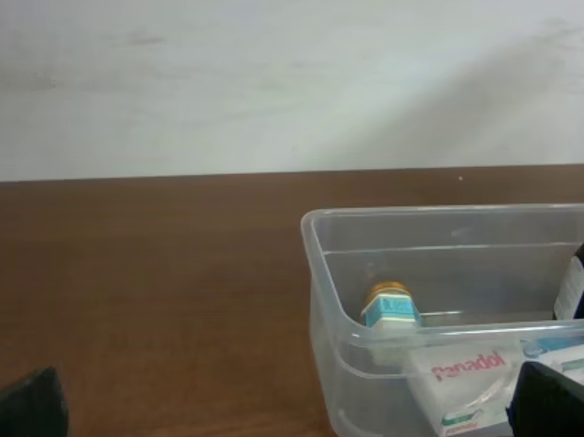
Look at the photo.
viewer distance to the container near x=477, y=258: 35.2 centimetres
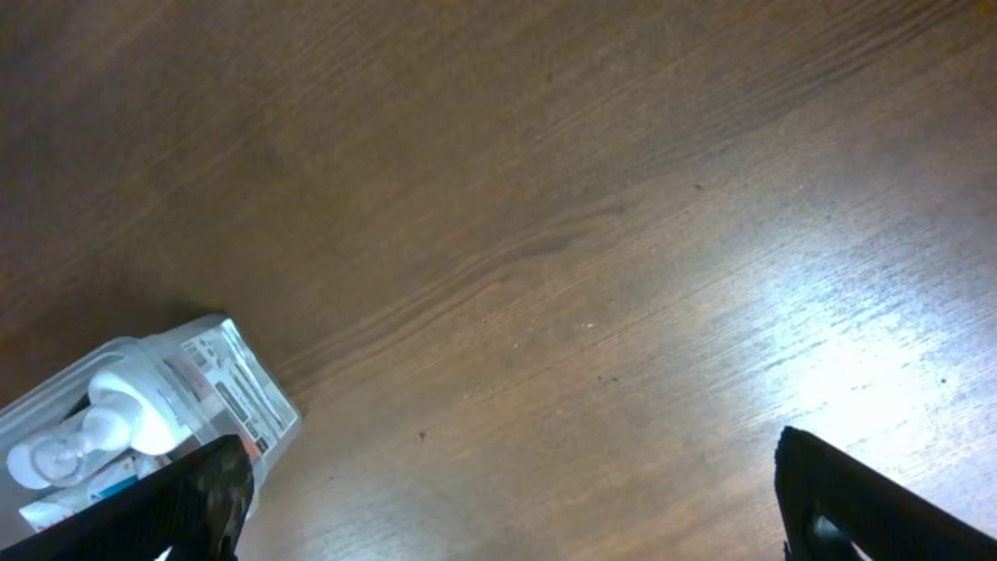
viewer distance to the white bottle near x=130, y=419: 28.4 centimetres
